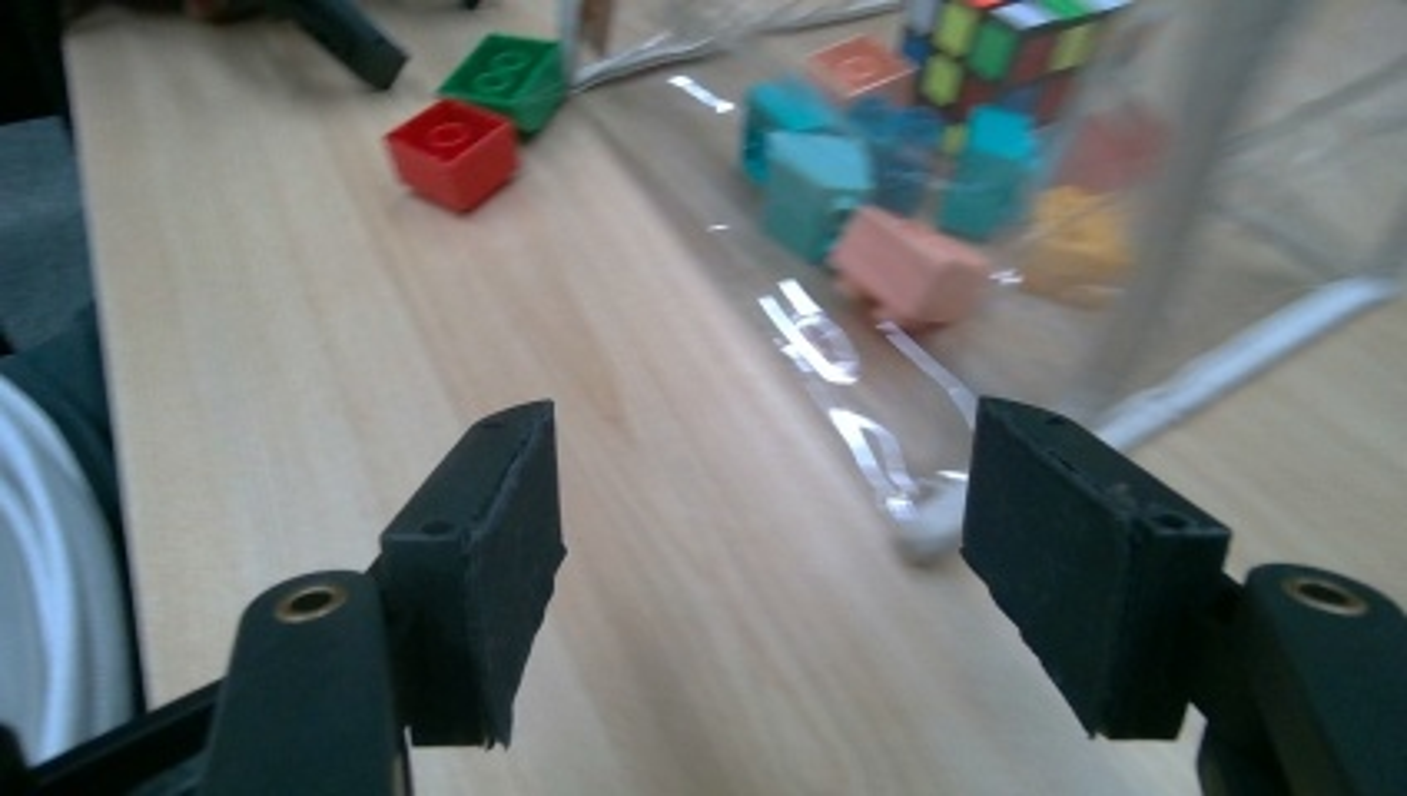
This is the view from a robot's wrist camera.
Jaw opening for the cube at pixel (452, 147)? Round it. Tell me briefly. Best guess: 4 cm.
